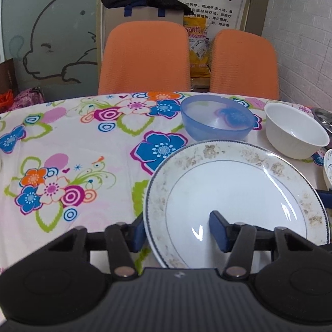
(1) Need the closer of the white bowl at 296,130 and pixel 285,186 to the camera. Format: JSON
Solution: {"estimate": "pixel 285,186"}
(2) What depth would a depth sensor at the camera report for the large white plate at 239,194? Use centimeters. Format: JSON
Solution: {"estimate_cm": 18.0}
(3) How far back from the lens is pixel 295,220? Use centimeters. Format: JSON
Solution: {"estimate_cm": 15.8}
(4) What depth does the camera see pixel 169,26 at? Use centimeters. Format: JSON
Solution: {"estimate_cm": 61.8}
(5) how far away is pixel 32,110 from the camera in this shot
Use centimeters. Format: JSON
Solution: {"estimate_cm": 32.1}
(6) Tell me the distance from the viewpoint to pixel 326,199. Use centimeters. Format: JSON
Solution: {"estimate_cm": 14.5}
